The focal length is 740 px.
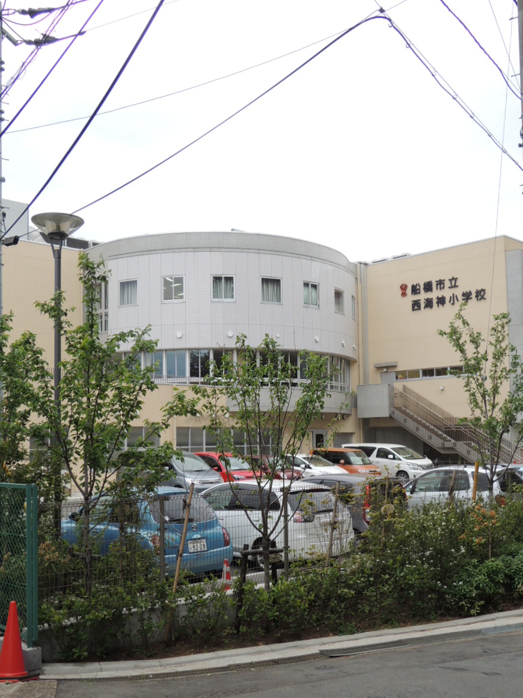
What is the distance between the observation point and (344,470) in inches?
1046

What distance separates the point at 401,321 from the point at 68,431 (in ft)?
115

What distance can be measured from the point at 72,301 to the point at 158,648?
1339 inches

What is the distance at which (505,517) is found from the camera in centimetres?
1155

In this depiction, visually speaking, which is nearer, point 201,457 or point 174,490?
point 174,490

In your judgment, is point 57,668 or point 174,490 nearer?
point 57,668

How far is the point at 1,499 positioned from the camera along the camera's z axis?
7.67 m

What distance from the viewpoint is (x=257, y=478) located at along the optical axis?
8.43 meters

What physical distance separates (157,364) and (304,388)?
1816mm

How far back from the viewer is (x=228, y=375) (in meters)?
8.50

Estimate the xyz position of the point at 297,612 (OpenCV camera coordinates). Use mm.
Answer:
(414, 2993, 8226)

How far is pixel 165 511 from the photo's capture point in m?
8.17

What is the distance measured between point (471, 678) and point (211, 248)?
31.6 metres

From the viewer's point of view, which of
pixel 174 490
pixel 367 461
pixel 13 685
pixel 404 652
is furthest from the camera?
pixel 367 461

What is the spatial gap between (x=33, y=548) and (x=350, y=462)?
25.3 m

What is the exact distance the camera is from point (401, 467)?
3033 centimetres

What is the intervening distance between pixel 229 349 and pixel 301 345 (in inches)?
161

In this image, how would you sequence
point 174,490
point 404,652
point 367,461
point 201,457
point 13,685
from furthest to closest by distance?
point 367,461 > point 201,457 > point 174,490 > point 404,652 > point 13,685

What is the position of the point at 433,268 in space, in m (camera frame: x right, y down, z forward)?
(9.36, -4.38, 40.40)

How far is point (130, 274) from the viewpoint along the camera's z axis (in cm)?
3738

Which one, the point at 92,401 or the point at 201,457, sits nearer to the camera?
the point at 92,401

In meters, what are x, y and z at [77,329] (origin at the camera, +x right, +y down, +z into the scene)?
(-2.11, -0.22, 8.50)

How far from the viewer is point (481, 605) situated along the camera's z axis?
372 inches
